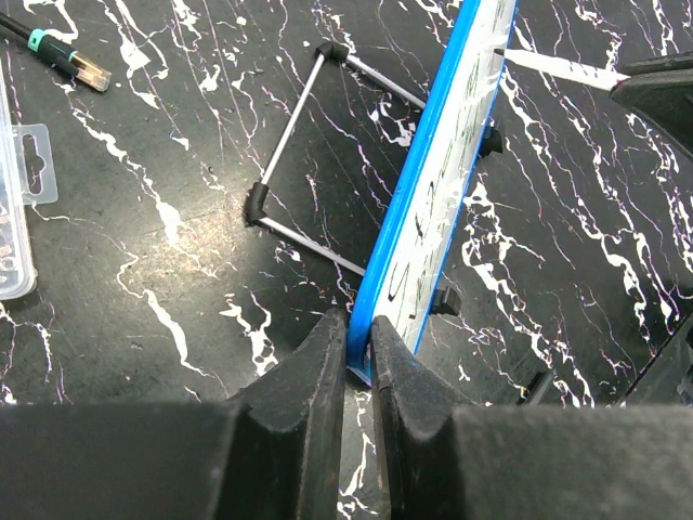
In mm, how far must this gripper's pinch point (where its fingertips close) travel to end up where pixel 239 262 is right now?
181

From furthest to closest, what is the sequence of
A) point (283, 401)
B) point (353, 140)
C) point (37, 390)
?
point (353, 140), point (37, 390), point (283, 401)

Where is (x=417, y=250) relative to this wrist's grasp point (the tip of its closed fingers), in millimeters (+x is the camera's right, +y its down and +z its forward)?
(26, -23, 40)

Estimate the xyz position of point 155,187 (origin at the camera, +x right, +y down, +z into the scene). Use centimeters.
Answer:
(-12.0, -4.5, 29.9)

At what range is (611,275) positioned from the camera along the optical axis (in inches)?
17.73

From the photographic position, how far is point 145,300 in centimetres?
28.8

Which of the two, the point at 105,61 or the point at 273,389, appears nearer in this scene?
the point at 273,389

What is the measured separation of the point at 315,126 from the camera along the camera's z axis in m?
0.35

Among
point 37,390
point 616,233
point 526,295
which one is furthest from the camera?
point 616,233

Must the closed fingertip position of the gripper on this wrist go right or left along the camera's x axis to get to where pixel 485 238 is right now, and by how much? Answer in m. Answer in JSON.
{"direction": "right", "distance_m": 0.116}

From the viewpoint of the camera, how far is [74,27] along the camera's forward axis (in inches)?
11.57

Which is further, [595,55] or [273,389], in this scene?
[595,55]

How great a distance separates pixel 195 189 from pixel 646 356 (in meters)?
0.45

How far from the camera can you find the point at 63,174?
281mm

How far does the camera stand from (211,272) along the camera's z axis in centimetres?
30.5

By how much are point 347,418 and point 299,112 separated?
222 mm

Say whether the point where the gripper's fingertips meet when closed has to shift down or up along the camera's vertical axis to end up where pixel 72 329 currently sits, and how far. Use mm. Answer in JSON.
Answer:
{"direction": "down", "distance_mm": 21}

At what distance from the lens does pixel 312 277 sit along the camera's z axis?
331 mm

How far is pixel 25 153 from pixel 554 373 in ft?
1.36

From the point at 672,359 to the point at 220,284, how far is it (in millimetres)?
463

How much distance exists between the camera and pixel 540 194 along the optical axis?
16.81 inches

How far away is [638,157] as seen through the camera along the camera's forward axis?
49.0cm

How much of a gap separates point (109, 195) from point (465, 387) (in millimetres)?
287

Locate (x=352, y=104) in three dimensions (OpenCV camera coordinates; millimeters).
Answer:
(5, -120, 363)

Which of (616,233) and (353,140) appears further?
(616,233)

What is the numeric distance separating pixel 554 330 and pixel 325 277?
0.22 meters

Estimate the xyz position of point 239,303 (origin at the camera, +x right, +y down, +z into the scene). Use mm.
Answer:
(-70, 29, 310)
